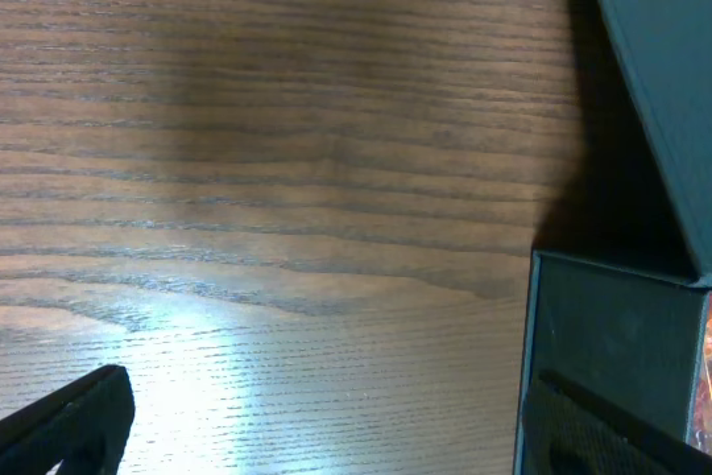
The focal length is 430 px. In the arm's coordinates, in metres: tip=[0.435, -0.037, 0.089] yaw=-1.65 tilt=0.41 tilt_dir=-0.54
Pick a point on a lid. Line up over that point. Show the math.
Lid: pixel (678, 37)
Going straight down, the gripper lands at: (281, 292)
Gap right in the picture ≈ 0.152 m
Gap up in the picture ≈ 0.107 m
Picture right, in the arm's axes = (cos(yaw), sin(yaw)) = (cos(-1.65), sin(-1.65)) = (-0.079, -0.997)
Picture up, in the arm's axes = (-sin(yaw), cos(yaw)) = (0.997, -0.079)
Move = gap right · picture right + gap up · picture up = 0.152 · (-0.079, -0.997) + 0.107 · (0.997, -0.079) = (0.095, -0.160) m
Target = tip + move = (0.435, -0.037) + (0.095, -0.160) = (0.530, -0.197) m
Distance to move = √(0.095² + (-0.160)²) = 0.186 m
Lined up before moving (within 0.02 m)? 0.186 ≥ 0.02, so no
